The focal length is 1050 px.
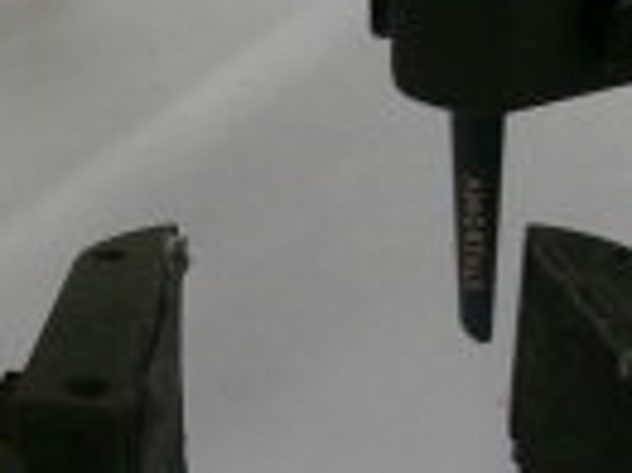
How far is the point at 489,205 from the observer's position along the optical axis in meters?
0.135

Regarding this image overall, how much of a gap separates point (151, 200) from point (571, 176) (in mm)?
129

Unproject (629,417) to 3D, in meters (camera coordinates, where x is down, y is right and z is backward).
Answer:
(0.014, 0.025, -0.083)

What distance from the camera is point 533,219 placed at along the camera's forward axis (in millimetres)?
293

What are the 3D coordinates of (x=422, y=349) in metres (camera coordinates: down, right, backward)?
(0.027, 0.025, -0.251)

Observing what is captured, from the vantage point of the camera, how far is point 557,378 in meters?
0.098

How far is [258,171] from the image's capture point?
26.7 centimetres

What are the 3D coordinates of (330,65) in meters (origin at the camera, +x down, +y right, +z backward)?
(-0.048, 0.004, -0.302)

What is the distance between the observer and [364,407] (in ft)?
0.771

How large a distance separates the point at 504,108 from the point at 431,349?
0.470 ft

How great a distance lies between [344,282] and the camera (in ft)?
0.838

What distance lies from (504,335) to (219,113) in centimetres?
9.3

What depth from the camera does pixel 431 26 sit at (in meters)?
0.109

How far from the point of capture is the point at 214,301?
0.779 ft

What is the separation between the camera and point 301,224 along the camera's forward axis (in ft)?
0.857
